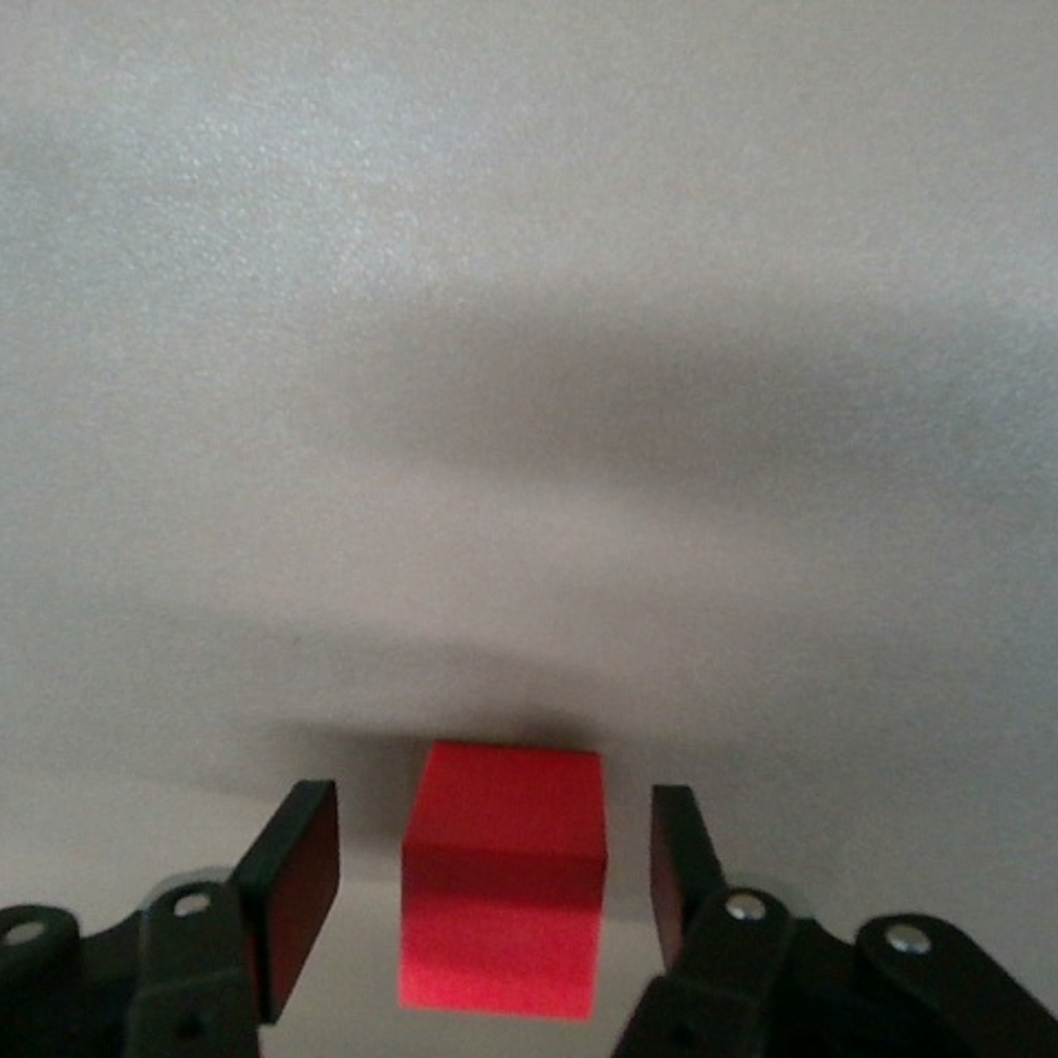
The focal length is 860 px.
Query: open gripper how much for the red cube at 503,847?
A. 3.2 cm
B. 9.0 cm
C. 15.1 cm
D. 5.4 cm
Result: A
